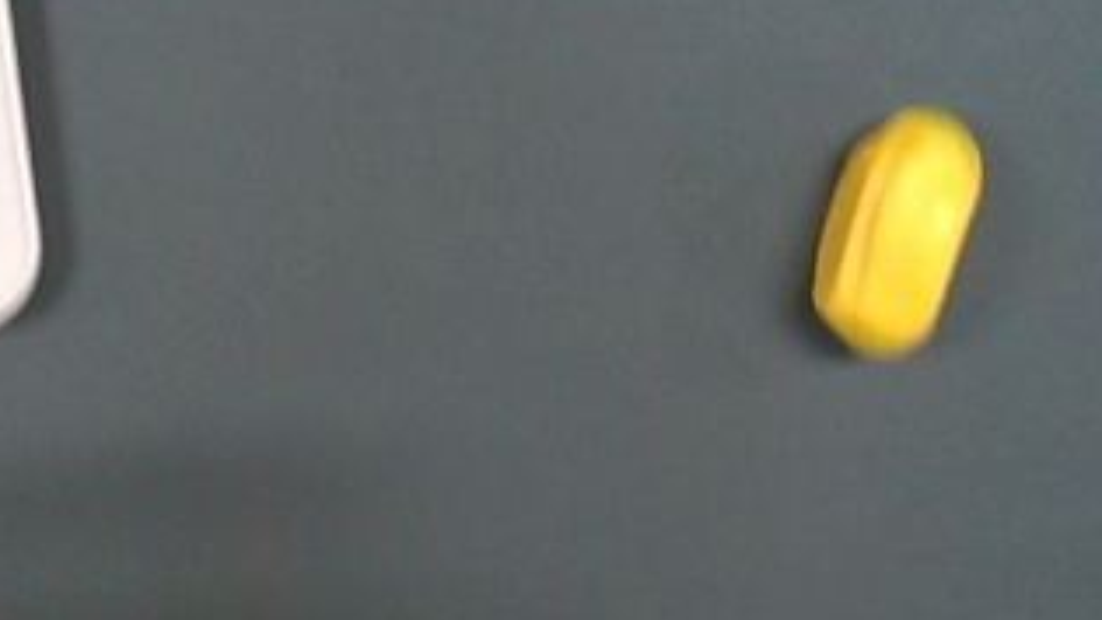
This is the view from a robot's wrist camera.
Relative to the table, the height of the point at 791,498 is 0 cm.
